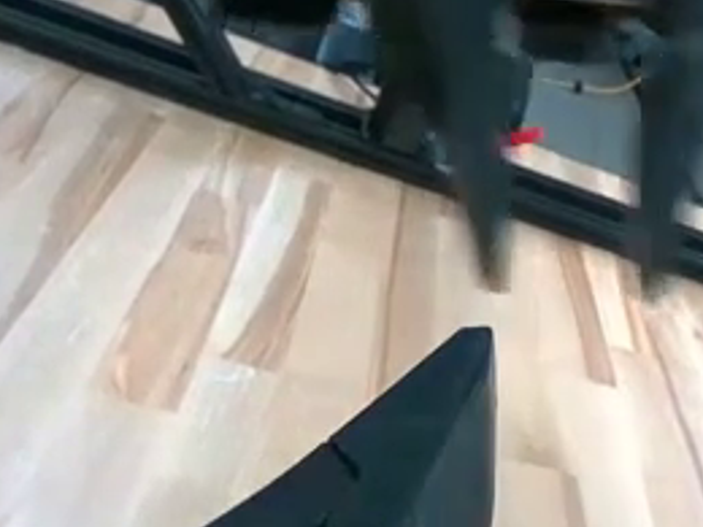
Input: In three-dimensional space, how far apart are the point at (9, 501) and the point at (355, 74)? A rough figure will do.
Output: ~23 in.
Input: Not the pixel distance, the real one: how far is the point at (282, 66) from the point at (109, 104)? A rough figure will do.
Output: ~8 in.
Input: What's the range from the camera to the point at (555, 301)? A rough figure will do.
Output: ~26 in.
